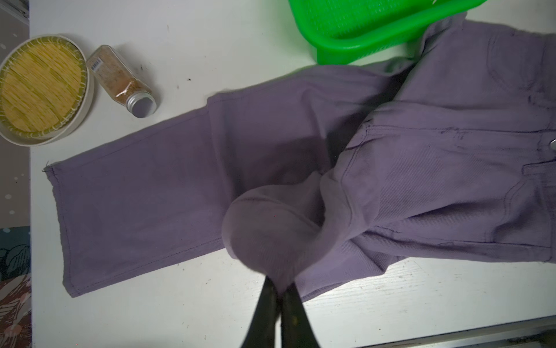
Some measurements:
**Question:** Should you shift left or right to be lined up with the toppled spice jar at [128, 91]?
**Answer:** Left

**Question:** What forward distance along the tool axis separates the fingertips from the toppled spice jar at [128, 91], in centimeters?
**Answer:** 26.8 centimeters

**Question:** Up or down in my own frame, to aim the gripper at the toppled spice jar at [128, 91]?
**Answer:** Up

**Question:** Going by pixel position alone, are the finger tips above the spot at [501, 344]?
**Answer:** Yes

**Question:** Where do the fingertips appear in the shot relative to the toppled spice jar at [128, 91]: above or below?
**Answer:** Below

